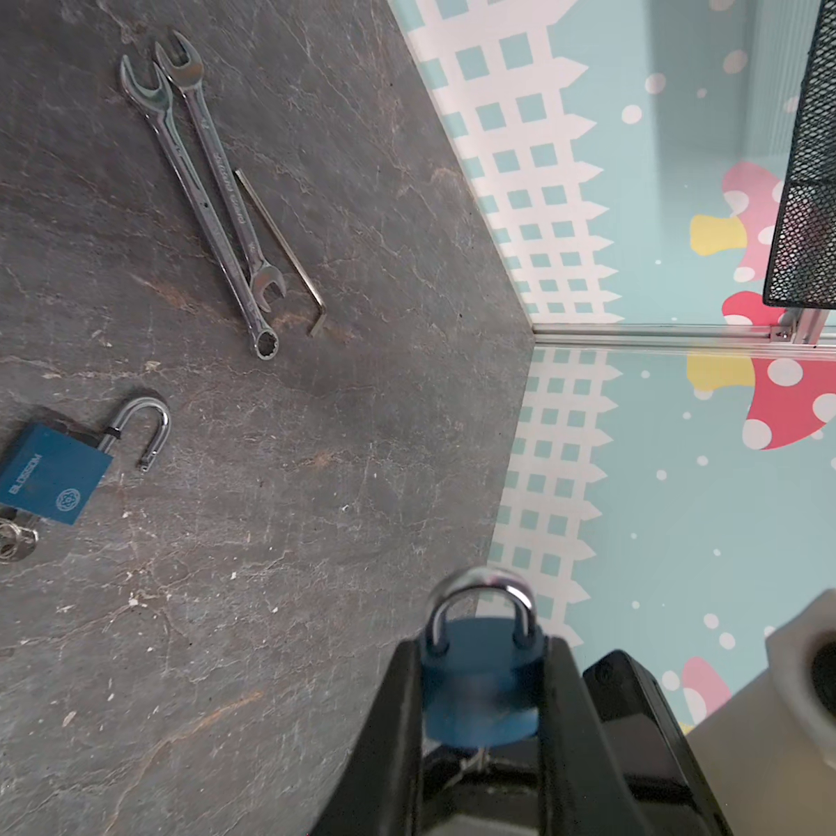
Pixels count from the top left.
Which half of the picture (right or left) would you mask so that the lock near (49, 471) stays visible? right
Would the lock be left of centre in a horizontally flipped copy of this image? no
